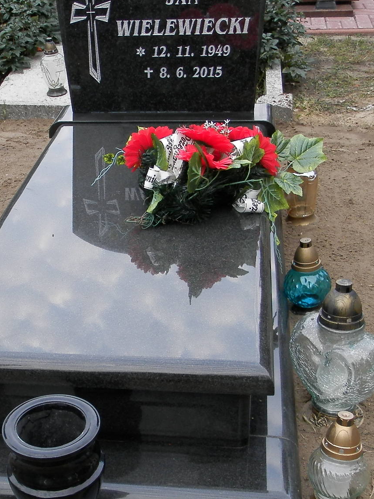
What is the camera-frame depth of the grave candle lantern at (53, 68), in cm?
485.4
